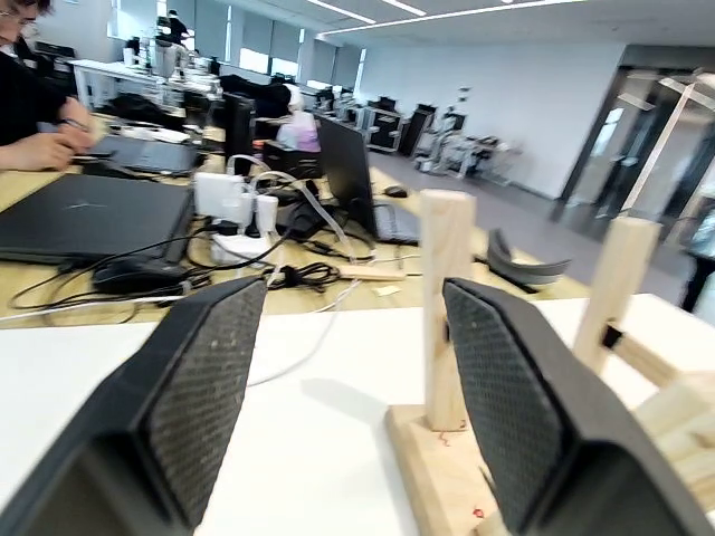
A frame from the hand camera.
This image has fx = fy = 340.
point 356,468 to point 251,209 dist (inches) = 18
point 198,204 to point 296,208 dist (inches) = 8
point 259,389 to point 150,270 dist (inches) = 9
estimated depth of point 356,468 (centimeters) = 29
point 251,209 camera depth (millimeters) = 586
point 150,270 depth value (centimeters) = 42
